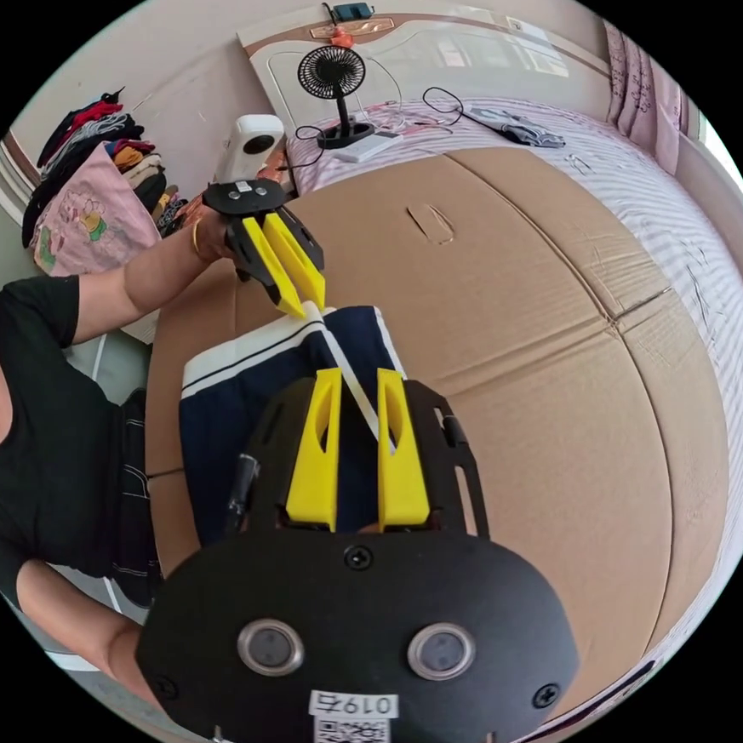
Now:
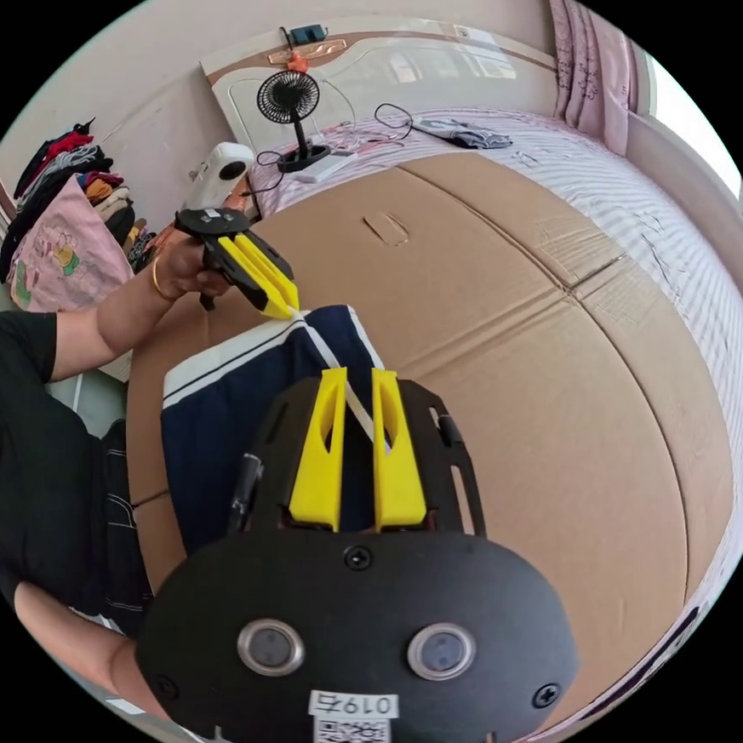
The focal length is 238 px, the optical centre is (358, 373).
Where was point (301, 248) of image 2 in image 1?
[337, 233]
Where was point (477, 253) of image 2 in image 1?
[524, 264]
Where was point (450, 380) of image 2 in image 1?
[480, 403]
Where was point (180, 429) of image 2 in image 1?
[195, 419]
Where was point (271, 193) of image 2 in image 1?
[309, 169]
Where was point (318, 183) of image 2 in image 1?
[360, 163]
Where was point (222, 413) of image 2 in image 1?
[241, 407]
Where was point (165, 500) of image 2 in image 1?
[180, 477]
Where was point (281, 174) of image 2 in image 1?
[320, 150]
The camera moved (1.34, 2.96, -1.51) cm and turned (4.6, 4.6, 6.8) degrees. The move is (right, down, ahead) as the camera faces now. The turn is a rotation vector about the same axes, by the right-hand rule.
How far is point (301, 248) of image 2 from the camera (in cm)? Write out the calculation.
Match in image 1: (337, 233)
Lens distortion: too large to triangulate
Estimated depth ~ 43.7 cm
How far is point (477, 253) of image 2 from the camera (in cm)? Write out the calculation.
Match in image 1: (524, 264)
Lens distortion: too large to triangulate
Estimated depth ~ 33.8 cm
